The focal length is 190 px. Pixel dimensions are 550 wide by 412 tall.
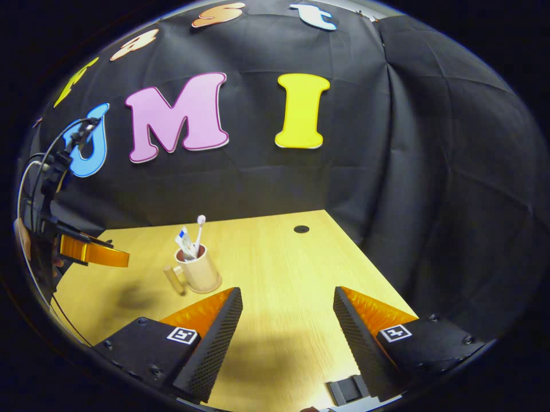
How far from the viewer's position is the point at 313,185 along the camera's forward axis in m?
0.692

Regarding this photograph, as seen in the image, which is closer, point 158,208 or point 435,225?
point 435,225

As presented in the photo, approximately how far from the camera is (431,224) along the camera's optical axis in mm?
483

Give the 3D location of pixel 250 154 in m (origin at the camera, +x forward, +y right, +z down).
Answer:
(0.593, -0.083, -0.198)

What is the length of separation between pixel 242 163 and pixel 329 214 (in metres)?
0.433

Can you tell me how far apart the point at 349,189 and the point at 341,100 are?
396 millimetres

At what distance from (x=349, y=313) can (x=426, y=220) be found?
646 mm

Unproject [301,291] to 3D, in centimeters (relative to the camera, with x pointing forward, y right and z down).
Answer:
(37.2, 5.7, 22.0)

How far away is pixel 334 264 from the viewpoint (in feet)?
1.474

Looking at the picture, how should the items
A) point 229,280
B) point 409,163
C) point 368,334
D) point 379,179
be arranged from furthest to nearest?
point 379,179, point 409,163, point 229,280, point 368,334

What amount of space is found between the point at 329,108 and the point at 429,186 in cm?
47.0

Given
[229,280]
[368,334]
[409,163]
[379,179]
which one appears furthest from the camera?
[379,179]

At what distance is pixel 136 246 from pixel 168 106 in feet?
1.971

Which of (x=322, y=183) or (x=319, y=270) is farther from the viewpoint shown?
(x=322, y=183)

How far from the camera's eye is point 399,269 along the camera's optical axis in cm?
60.6

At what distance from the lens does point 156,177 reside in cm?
56.7

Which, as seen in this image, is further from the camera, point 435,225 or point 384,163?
point 384,163

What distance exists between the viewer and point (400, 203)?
0.579m

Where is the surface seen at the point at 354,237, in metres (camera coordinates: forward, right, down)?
(0.764, 0.361, 0.160)

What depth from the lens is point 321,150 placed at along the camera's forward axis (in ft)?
2.005

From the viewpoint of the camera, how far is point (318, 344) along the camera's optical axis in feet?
0.771

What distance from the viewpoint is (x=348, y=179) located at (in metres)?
0.673

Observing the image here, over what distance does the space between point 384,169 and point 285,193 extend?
416 mm
